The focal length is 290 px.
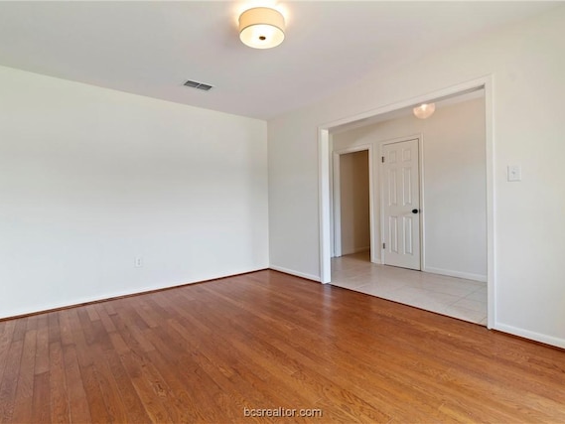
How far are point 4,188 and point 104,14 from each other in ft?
6.48

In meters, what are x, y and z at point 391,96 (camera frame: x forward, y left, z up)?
(2.99, -1.13, 1.20)

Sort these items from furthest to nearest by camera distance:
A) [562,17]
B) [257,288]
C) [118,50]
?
1. [257,288]
2. [118,50]
3. [562,17]

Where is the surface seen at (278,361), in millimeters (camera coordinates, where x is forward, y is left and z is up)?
(1964, 27, -1019)

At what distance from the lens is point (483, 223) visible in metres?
3.82

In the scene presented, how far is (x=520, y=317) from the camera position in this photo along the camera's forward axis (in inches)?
88.2

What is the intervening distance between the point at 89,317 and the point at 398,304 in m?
3.10

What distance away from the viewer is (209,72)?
296 centimetres

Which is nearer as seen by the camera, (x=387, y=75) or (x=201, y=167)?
(x=387, y=75)

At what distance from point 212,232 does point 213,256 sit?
0.35m

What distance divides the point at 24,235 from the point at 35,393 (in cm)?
183

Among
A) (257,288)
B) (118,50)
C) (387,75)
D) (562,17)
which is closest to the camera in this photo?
(562,17)

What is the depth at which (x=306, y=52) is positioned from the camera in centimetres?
257

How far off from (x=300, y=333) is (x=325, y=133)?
2.55m

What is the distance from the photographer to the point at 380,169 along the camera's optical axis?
195 inches

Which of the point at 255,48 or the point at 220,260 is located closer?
the point at 255,48

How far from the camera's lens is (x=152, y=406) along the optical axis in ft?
5.09

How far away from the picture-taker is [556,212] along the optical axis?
2.06 m

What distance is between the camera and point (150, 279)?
3.66 metres

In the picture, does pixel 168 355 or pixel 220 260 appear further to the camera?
pixel 220 260

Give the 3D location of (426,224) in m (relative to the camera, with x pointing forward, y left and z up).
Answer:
(4.39, -2.19, -0.19)

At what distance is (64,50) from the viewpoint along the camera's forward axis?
97.1 inches

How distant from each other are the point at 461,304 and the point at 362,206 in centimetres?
366
